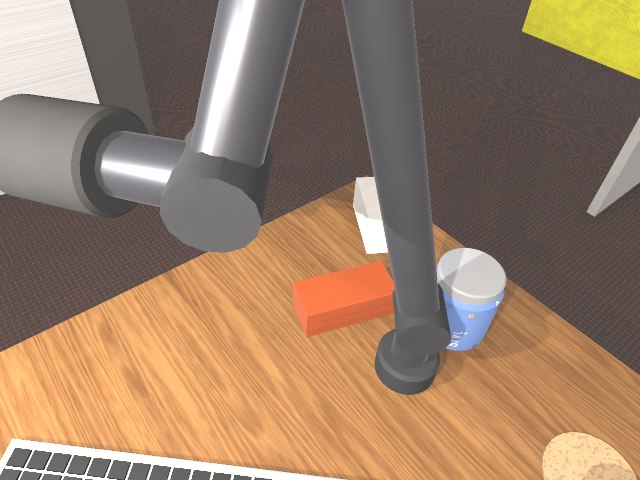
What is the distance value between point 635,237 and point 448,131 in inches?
33.30

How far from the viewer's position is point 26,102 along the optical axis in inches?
11.59

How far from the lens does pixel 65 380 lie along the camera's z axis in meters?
0.536

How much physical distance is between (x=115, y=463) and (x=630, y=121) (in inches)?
102.57

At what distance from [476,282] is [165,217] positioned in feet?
1.217

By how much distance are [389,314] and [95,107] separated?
0.430 m

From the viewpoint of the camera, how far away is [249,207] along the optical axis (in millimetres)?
249

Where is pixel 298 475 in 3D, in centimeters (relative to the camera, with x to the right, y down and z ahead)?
(-2.0, 22.0, 46.3)

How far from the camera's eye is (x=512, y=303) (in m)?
0.640

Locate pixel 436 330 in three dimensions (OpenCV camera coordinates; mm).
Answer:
(109, 84, 463)

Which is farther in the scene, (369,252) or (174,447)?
(369,252)

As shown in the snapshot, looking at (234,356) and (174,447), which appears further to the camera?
(234,356)

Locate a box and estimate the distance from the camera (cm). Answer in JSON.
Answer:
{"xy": [343, 298], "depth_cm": 57.8}

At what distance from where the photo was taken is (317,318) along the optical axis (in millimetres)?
568

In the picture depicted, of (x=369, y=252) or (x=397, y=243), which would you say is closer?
(x=397, y=243)

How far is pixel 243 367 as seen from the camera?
55.7 cm

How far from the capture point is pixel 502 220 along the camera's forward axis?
5.861 feet

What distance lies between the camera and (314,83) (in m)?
2.453
